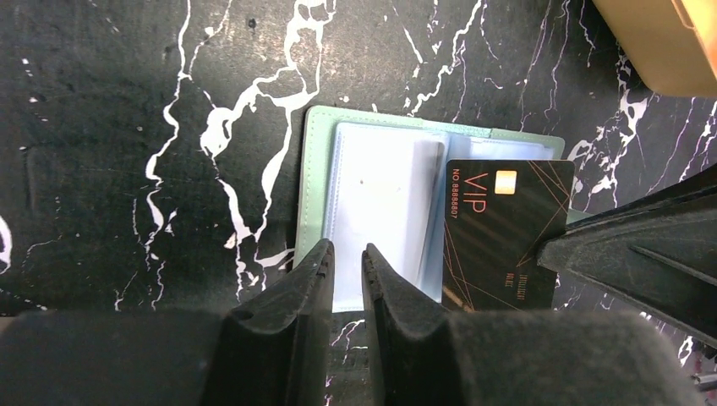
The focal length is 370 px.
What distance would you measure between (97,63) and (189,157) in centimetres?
4.5

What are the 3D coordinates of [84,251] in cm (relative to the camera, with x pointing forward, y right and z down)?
(14.6, -10.8, 1.8)

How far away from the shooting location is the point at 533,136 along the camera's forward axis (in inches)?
8.20

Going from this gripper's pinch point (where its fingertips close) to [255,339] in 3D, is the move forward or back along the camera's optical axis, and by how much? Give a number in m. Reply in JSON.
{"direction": "back", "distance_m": 0.107}

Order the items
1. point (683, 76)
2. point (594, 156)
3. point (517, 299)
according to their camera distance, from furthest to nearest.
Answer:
point (594, 156), point (683, 76), point (517, 299)

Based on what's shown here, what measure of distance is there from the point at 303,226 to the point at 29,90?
0.112m

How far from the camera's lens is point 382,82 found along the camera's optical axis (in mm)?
170

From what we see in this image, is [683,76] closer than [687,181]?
No

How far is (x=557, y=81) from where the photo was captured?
20.8 centimetres

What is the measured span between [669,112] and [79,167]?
349mm

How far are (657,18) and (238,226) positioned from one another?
0.225 meters

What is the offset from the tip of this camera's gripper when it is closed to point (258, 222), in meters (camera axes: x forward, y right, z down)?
(0.019, -0.041, -0.010)

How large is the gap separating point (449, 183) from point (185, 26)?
0.126m

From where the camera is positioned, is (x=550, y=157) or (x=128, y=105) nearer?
(x=128, y=105)

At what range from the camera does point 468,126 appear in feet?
0.628

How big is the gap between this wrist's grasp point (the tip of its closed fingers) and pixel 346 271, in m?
0.036

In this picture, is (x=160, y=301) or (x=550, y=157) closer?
(x=160, y=301)

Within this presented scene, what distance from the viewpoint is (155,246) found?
15.5cm

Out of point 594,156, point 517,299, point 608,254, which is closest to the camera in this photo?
point 608,254

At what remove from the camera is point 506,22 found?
18.5cm

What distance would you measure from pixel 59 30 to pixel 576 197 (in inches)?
11.14

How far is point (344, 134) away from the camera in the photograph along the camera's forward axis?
0.165m

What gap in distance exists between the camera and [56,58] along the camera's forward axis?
0.125 meters

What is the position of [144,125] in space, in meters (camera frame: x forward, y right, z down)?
(0.140, -0.080, -0.031)

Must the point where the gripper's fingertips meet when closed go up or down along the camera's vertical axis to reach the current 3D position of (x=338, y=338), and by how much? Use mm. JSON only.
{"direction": "down", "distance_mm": 56}

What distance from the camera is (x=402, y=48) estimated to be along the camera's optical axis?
169mm

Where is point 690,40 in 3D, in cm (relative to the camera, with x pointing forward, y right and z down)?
(17.7, 16.6, -8.2)
